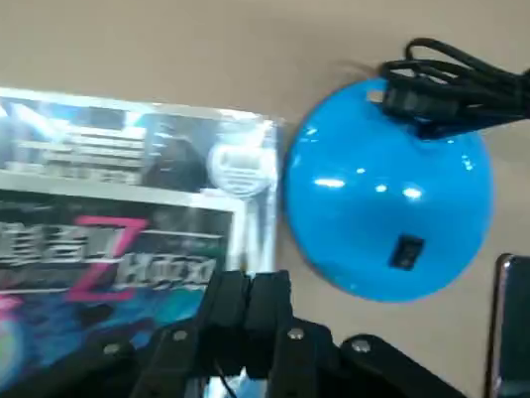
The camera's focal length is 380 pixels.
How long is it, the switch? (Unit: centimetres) Around 2.1 centimetres.
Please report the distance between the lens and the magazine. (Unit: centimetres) Around 18.1 centimetres.
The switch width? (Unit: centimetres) Around 1.4 centimetres.
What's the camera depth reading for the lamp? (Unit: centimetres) Around 23.5 centimetres.
